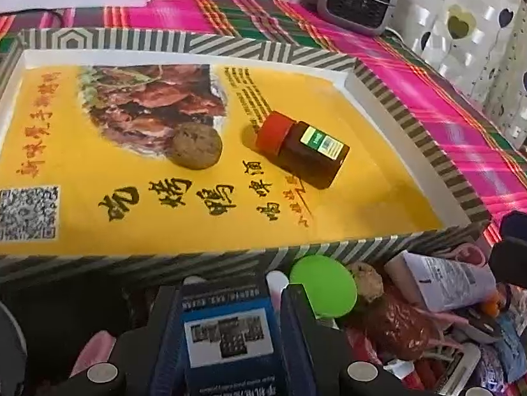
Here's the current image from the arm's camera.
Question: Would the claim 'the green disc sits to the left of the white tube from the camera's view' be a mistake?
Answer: No

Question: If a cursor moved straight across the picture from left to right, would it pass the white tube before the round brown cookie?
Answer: No

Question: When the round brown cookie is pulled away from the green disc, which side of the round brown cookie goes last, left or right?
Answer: Right

